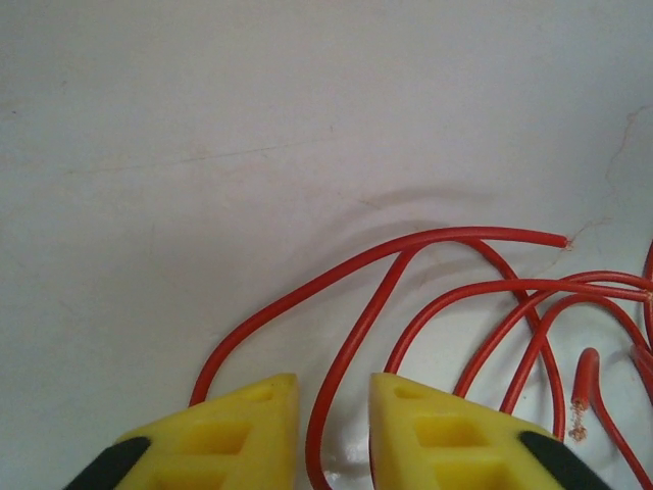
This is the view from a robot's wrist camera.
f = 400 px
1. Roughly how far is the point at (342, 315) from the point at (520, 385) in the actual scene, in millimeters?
63 millimeters
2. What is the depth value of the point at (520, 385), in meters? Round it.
0.12 meters
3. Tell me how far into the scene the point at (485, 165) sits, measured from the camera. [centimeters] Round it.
13 centimeters
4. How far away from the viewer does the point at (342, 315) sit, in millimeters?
106 millimeters
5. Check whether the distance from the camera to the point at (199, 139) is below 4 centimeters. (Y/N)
N
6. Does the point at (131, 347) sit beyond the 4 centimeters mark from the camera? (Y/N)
Y
